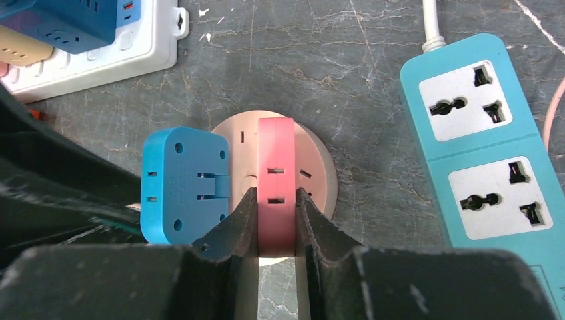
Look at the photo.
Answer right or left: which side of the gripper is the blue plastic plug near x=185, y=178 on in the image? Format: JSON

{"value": "left"}

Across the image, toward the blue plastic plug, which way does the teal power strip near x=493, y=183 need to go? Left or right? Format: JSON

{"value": "left"}

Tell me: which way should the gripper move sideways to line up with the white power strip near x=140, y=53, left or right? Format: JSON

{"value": "left"}

